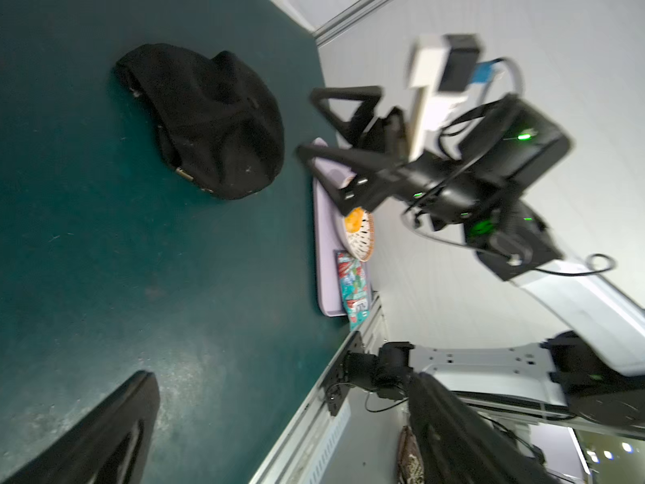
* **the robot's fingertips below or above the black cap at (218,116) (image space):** below
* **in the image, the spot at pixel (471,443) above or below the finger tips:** below
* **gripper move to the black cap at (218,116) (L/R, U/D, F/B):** 0.069 meters to the left, 0.061 meters up, 0.251 meters forward
